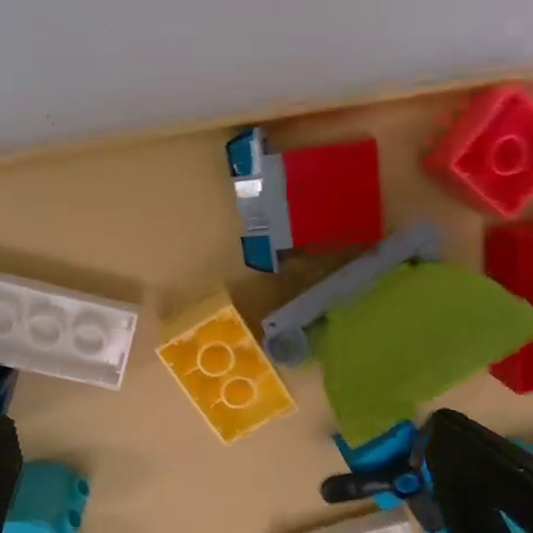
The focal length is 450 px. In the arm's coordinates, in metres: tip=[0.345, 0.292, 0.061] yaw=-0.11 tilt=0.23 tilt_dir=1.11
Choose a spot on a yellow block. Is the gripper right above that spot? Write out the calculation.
Yellow block: at (228, 377)
Going straight down, the gripper lands at: (210, 328)
Error right in the image: about 0.006 m
Error up in the image: about -0.019 m
Image right, in the arm's axes = (cos(yaw), sin(yaw)) = (cos(-0.11), sin(-0.11)) = (0.994, -0.110)
Image up, in the arm's axes = (-sin(yaw), cos(yaw)) = (0.110, 0.994)
Move = error right * image right + error up * image up = 0.006 * (0.994, -0.110) + (-0.019) * (0.110, 0.994) = (0.004, -0.020) m
Goal = tip + move = (0.345, 0.292) + (0.004, -0.020) = (0.349, 0.272) m
Distance to move = sqrt(0.004^2 + (-0.020)^2) = 0.02040 m
Lined up (within 0.02 m)? 0.02040 >= 0.02, so no
